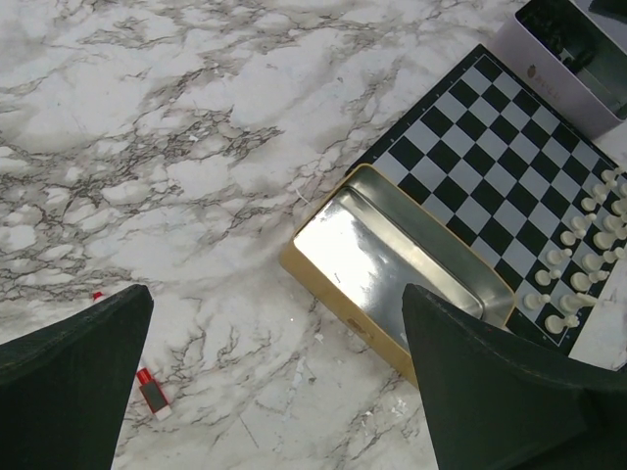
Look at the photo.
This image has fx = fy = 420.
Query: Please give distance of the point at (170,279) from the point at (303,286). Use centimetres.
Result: About 11.6 centimetres
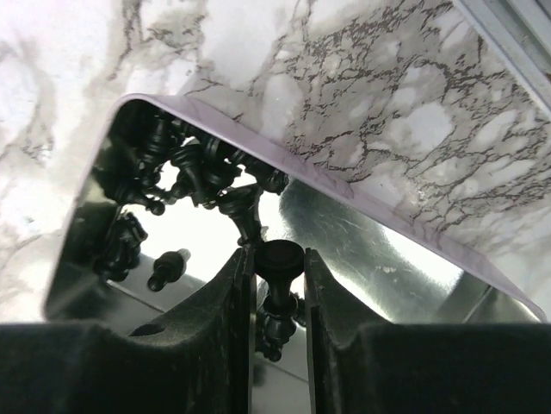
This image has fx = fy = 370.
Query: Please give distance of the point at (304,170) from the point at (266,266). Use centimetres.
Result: About 4.9 centimetres
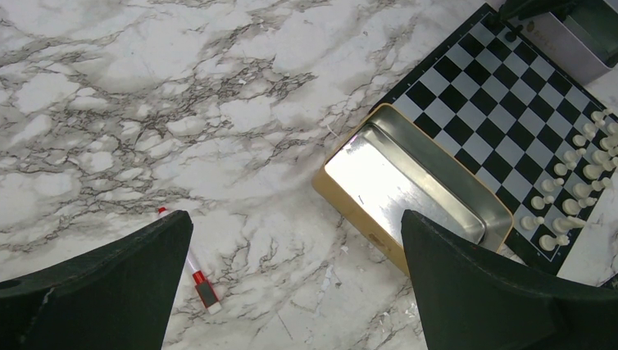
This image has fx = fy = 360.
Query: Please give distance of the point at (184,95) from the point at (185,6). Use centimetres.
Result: About 12.5 centimetres
